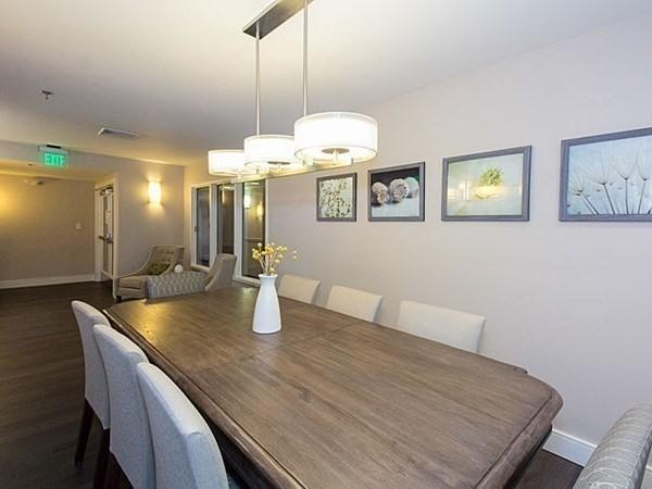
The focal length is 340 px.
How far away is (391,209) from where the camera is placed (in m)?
2.94

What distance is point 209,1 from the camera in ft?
5.47

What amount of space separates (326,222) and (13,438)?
280 cm

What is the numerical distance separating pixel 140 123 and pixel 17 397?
8.74 feet

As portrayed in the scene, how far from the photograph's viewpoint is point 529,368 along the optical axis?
2.18 metres

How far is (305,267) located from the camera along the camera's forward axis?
3836mm

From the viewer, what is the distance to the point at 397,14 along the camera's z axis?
1753mm

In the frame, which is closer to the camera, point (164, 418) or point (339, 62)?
point (164, 418)

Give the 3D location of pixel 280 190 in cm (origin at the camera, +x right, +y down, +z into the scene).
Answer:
(-55, -66, 422)

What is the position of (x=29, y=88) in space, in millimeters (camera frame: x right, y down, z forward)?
(-2368, -1247, 2744)

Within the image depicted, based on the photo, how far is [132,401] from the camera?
126cm

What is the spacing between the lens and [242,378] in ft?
4.28

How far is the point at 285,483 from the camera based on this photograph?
0.79 m

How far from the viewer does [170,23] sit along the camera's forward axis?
184cm

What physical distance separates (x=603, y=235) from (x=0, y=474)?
11.3 feet

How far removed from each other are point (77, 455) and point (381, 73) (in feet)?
9.86

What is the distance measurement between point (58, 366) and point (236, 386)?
9.33 ft

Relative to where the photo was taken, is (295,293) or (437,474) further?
(295,293)

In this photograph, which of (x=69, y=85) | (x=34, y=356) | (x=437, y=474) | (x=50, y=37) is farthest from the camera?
(x=34, y=356)

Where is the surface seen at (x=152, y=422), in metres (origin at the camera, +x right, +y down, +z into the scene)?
(-0.51, 0.52, 1.01)

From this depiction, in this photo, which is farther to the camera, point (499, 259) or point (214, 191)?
point (214, 191)

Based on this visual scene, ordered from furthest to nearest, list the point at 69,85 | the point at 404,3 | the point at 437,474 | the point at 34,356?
the point at 34,356 → the point at 69,85 → the point at 404,3 → the point at 437,474

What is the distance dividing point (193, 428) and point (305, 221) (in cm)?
313
